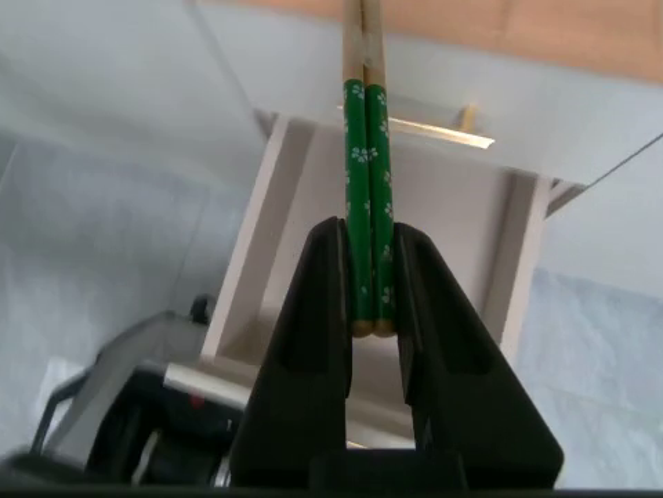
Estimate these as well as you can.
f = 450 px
How far is the point at (334,56) from me, looking through this camera? In mm, please. Digits only.
353
distance camera the point at (144,309)
In mm, please. Digits only.
1119
Camera-to-point at (66,80) range? In mm, please. Digits only.
569
For my depth test, please say which of the point at (622,157) and the point at (22,321) is the farther object.
point at (22,321)
distance from camera to the point at (573,201)? In mm, please. Digits only.
488
Check whether the distance from the camera to the point at (658,65) is below 600 mm.
Yes
